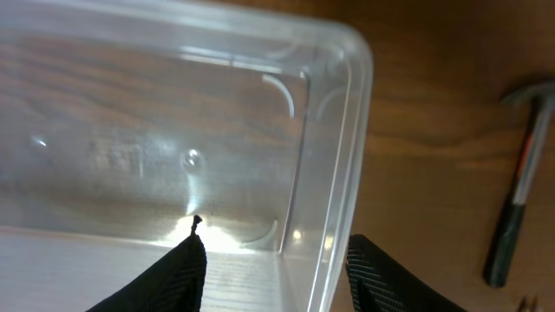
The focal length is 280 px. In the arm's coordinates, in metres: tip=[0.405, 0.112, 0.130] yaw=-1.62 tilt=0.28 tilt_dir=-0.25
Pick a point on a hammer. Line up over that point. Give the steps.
Hammer: at (536, 92)
Going straight down, the gripper lands at: (265, 170)
Gap right in the image ≈ 0.216 m
Gap up in the image ≈ 0.066 m
Image right, in the arm's axes = (cos(yaw), sin(yaw)) = (cos(-1.62), sin(-1.62)) = (-0.049, -0.999)
Image up, in the arm's axes = (-sin(yaw), cos(yaw)) = (0.999, -0.049)
Move = gap right × image right + gap up × image up = 0.216 × (-0.049, -0.999) + 0.066 × (0.999, -0.049) = (0.055, -0.219) m
Target = tip + move = (0.405, 0.112) + (0.055, -0.219) = (0.460, -0.107) m
Distance to move = √(0.055² + (-0.219)²) = 0.226 m
Already lined up (within 0.02 m)? 0.226 ≥ 0.02, so no
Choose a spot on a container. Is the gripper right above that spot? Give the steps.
Container: at (184, 107)
Going straight down, the gripper lands at: (265, 170)
Gap right in the image ≈ -0.065 m
Gap up in the image ≈ 0.051 m
Image right, in the arm's axes = (cos(yaw), sin(yaw)) = (cos(-1.62), sin(-1.62)) = (-0.049, -0.999)
Image up, in the arm's axes = (-sin(yaw), cos(yaw)) = (0.999, -0.049)
Move = gap right × image right + gap up × image up = -0.065 × (-0.049, -0.999) + 0.051 × (0.999, -0.049) = (0.054, 0.062) m
Target = tip + move = (0.405, 0.112) + (0.054, 0.062) = (0.459, 0.174) m
Distance to move = √(0.054² + 0.062²) = 0.082 m
Lined up (within 0.02 m)? 0.082 ≥ 0.02, so no
